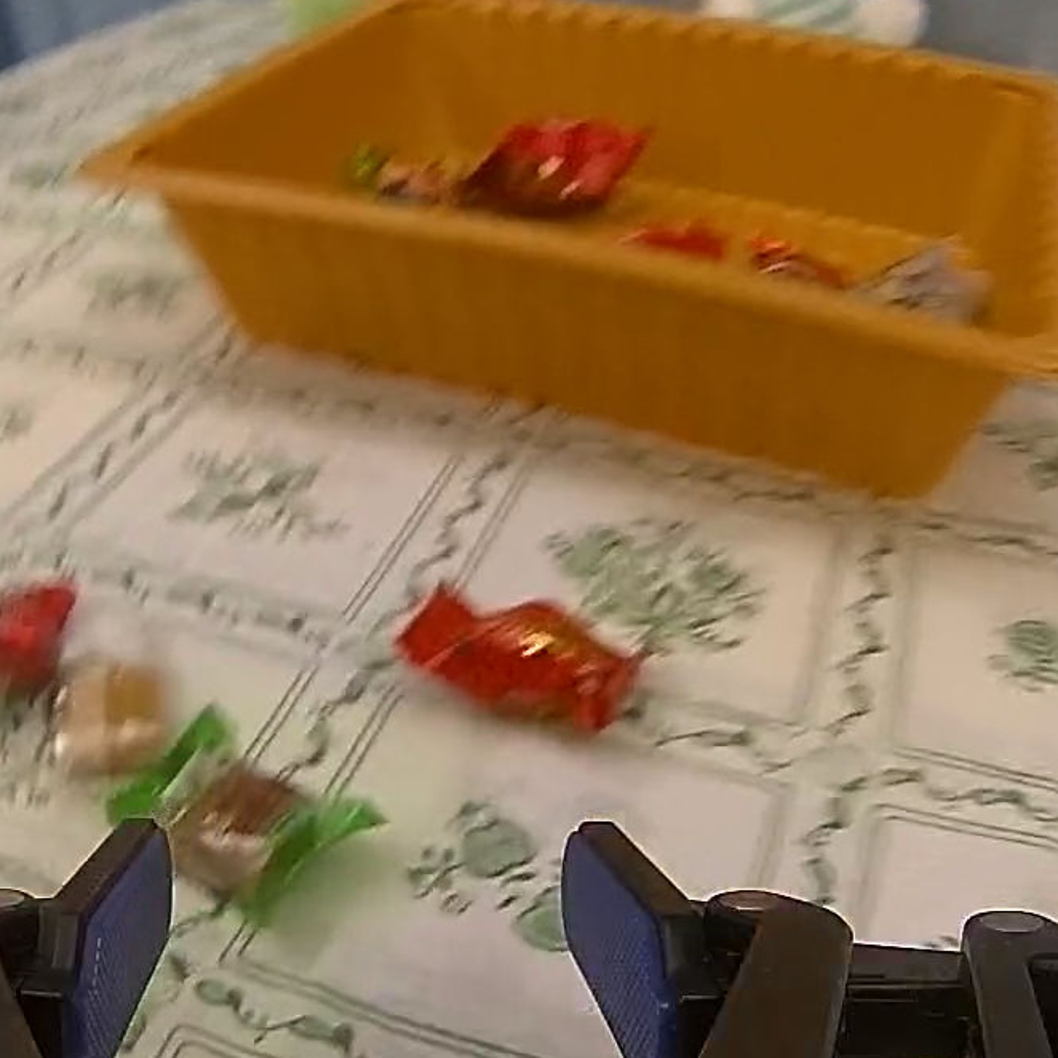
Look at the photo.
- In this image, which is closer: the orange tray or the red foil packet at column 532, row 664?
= red foil packet
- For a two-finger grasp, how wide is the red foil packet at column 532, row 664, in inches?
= 0.9
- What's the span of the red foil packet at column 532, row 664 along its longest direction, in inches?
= 1.7
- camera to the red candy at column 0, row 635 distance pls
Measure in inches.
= 9.5
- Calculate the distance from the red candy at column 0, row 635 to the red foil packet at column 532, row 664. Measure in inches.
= 4.3
